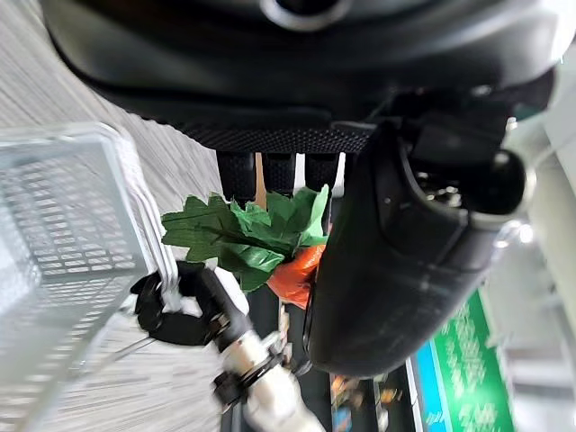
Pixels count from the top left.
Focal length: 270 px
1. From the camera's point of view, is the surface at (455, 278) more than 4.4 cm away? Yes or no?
yes
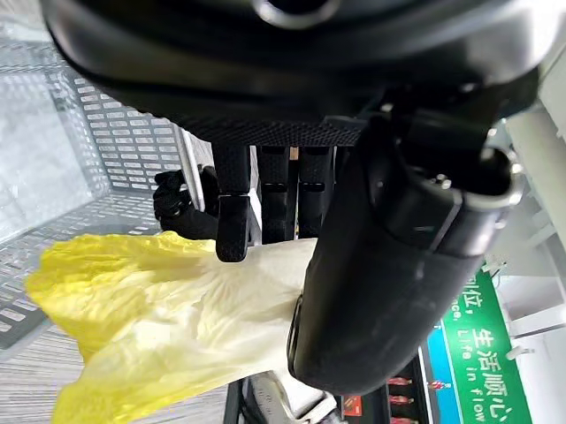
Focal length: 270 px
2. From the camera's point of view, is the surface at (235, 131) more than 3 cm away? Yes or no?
yes
